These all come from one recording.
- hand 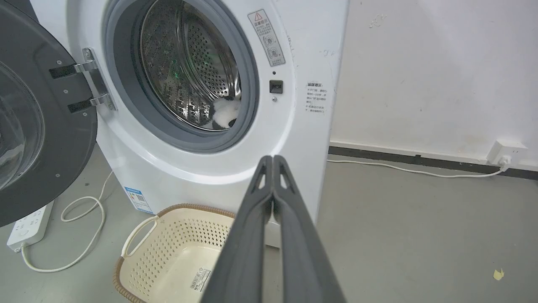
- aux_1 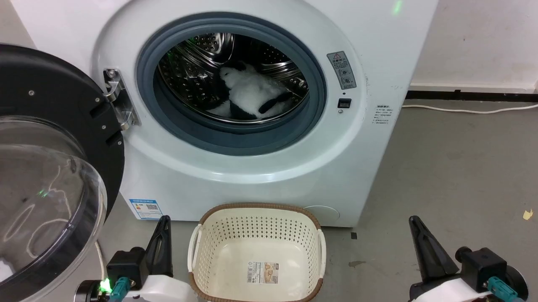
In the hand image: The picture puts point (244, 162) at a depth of 0.456m.
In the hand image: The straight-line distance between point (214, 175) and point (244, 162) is 0.101m.
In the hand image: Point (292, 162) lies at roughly 0.392m from the camera.
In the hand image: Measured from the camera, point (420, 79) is 0.703m away.
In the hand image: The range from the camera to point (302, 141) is 0.363m.
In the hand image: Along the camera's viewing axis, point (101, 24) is 0.380m out.
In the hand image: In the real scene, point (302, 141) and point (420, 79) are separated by 0.628m, point to point.
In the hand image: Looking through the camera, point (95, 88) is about 0.461m away.
